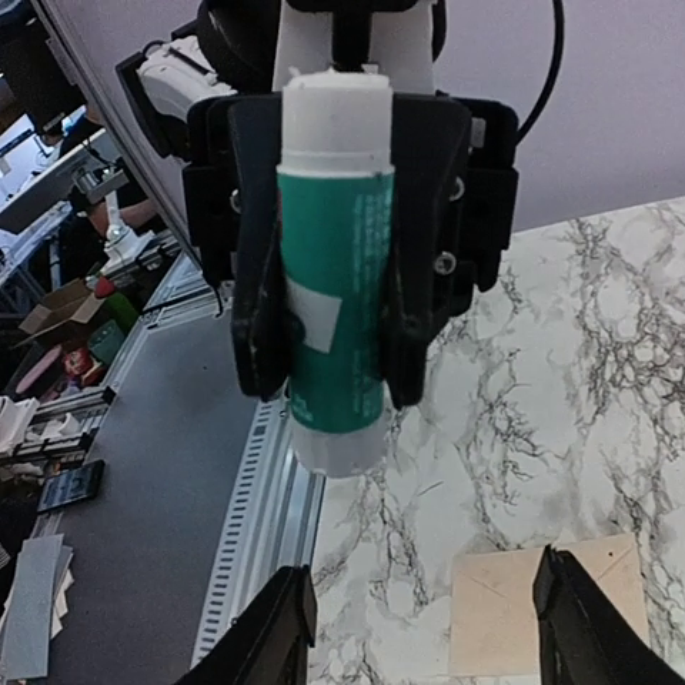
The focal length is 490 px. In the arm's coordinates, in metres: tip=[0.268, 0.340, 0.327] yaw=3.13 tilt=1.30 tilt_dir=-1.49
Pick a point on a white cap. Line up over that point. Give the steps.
White cap: pixel (336, 113)
Where the gripper would land: below the picture
Offset right in the picture ≈ 0.015 m
Offset up in the picture ≈ 0.036 m
Picture right, in the arm's axes = (cos(yaw), sin(yaw)) = (cos(3.13), sin(3.13)) = (-1.000, 0.012)
Picture up, in the arm's axes = (-sin(yaw), cos(yaw)) = (-0.012, -1.000)
Move = offset right · picture right + offset up · picture up = 0.015 · (-1.000, 0.012) + 0.036 · (-0.012, -1.000) = (-0.015, -0.036) m
Goal = tip + move = (0.268, 0.340) + (-0.015, -0.036) = (0.253, 0.304) m
Distance to move = √((-0.015)² + (-0.036)²) = 0.039 m
Already lined up (within 0.02 m)? 0.039 ≥ 0.02, so no
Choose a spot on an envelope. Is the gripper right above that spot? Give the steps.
Envelope: pixel (494, 617)
Where the gripper would land: below the picture
Offset right in the picture ≈ -0.028 m
Offset up in the picture ≈ 0.078 m
Picture right, in the arm's axes = (cos(yaw), sin(yaw)) = (cos(3.13), sin(3.13)) = (-1.000, 0.012)
Picture up, in the arm's axes = (-sin(yaw), cos(yaw)) = (-0.012, -1.000)
Move = offset right · picture right + offset up · picture up = -0.028 · (-1.000, 0.012) + 0.078 · (-0.012, -1.000) = (0.027, -0.078) m
Goal = tip + move = (0.268, 0.340) + (0.027, -0.078) = (0.295, 0.262) m
Distance to move = √(0.027² + (-0.078)²) = 0.083 m
Lined up (within 0.02 m)? 0.083 ≥ 0.02, so no
